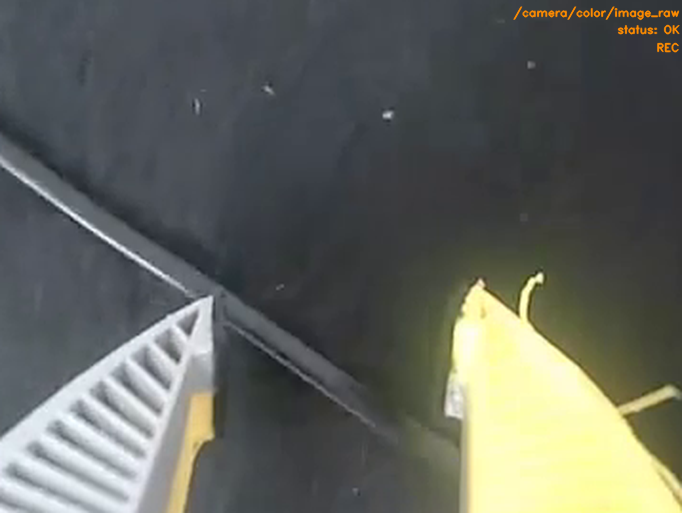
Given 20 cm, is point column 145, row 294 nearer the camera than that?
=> yes
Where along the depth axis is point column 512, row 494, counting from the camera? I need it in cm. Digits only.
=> 9.3
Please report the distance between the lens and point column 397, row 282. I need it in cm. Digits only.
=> 13.9
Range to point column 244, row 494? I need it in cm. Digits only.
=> 14.0
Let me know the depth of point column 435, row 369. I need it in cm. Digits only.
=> 14.1
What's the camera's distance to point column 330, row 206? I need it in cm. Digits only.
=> 13.7
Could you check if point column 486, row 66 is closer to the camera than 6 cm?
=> no
